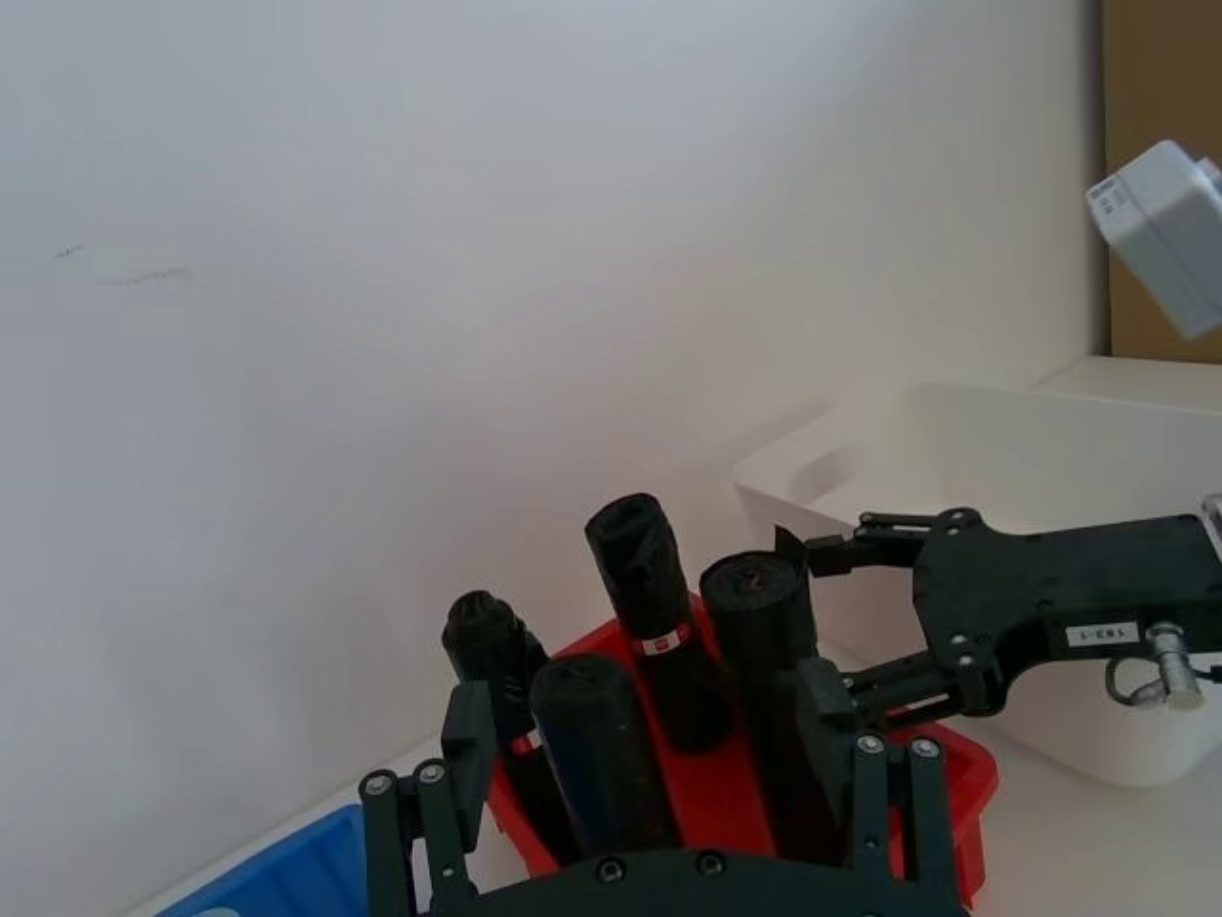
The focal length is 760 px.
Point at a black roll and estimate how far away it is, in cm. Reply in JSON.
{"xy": [631, 535], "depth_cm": 39.1}
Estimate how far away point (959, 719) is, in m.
0.417
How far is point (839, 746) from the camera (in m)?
0.157
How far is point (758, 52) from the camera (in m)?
0.573
